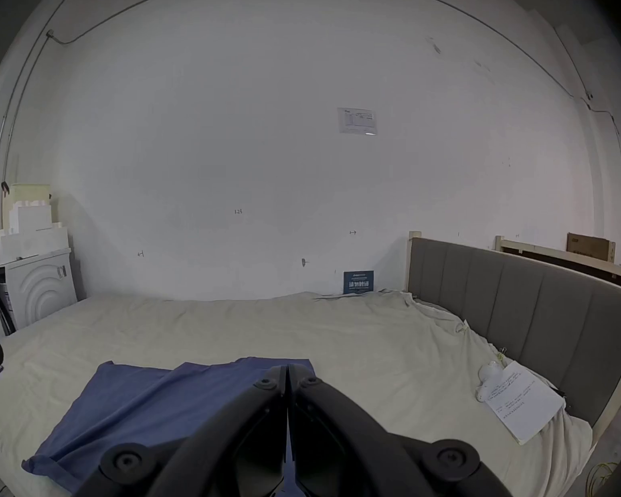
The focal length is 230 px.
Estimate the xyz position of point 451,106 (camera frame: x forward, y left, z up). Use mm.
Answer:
(1212, -1000, 1008)

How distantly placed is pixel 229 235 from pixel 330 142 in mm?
749

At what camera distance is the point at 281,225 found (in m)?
1.201

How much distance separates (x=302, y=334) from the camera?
75.5 centimetres

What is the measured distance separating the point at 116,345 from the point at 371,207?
4.453 feet

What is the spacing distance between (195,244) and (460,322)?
1.307m

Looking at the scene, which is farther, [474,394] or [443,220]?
[443,220]

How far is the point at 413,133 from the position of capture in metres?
1.214

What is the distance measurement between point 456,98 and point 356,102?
816mm

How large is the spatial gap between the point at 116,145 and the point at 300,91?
1.205m

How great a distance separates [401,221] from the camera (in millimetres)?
1269

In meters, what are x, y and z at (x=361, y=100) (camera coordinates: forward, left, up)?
(1.161, -0.314, 0.874)

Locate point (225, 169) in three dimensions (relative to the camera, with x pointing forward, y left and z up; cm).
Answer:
(113.5, 44.8, 43.3)

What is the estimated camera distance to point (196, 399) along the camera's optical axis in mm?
402

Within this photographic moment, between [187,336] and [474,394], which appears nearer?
[474,394]

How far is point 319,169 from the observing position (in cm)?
118.9

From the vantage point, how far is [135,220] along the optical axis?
3.611ft

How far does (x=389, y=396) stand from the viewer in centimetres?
43.5

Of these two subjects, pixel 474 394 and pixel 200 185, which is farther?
pixel 200 185

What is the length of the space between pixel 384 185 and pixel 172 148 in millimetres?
1230

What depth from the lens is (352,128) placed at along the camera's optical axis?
3.866 ft

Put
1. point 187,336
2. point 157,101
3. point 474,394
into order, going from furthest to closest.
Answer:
point 157,101
point 187,336
point 474,394

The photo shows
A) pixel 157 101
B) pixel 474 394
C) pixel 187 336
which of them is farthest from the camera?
pixel 157 101
